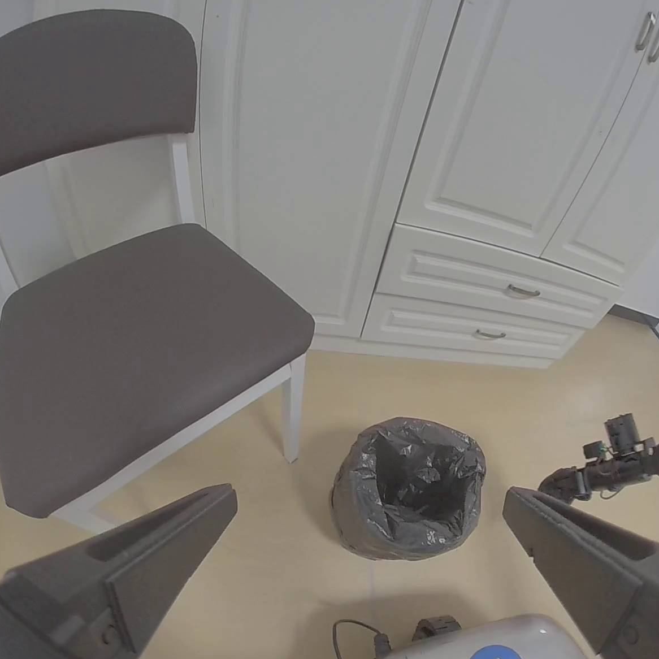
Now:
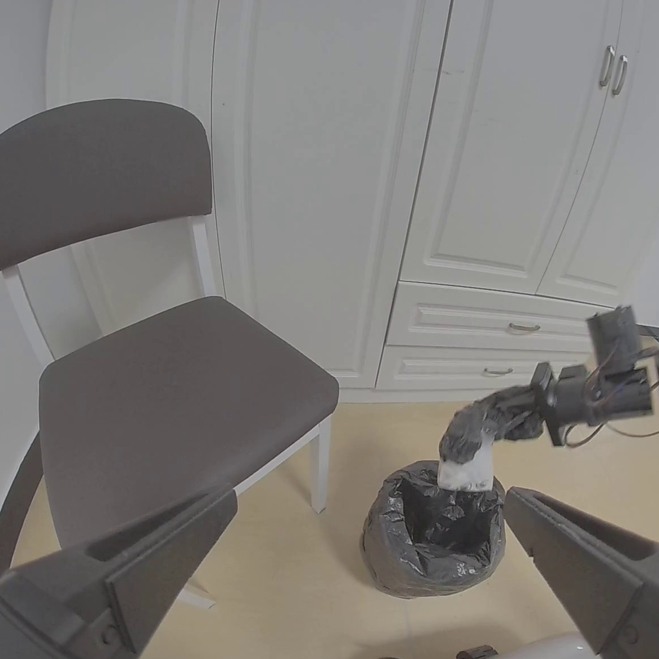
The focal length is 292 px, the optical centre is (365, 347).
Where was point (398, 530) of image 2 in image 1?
[368, 489]
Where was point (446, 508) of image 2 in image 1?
[421, 469]
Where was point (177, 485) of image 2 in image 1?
[120, 420]
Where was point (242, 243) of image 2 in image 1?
[227, 168]
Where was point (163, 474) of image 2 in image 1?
[107, 408]
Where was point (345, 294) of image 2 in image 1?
[335, 233]
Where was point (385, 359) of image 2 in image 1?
[373, 308]
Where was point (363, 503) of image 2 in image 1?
[336, 456]
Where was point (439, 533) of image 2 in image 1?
[412, 495]
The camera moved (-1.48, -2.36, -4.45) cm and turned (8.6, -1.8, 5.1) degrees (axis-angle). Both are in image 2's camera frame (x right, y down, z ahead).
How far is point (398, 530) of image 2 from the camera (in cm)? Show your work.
Same point in image 1: (368, 489)
Lens distortion: too large to triangulate
Estimated depth ≈ 42.5 cm
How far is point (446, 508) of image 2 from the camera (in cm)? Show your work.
Same point in image 1: (421, 469)
Lens distortion: too large to triangulate
Estimated depth ≈ 52.3 cm
